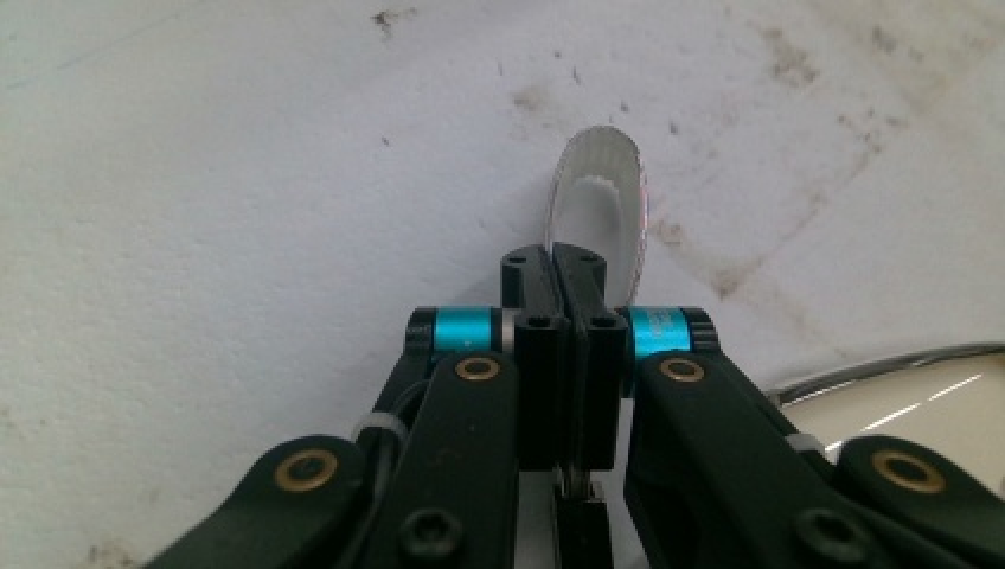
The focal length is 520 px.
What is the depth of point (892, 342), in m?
0.114
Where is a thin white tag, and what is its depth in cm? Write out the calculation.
Location: (605, 214)
Endpoints: (546, 211), (645, 219)
Size in the image = √((645 − 546)² + (219 − 211)²) = 99 px
Actual size ≈ 2.1 cm
Distance = focal length × actual size ÷ size in the image = 520 × 2.1 ÷ 99 = 11.0 cm
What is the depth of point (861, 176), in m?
0.131
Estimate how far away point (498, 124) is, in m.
0.135
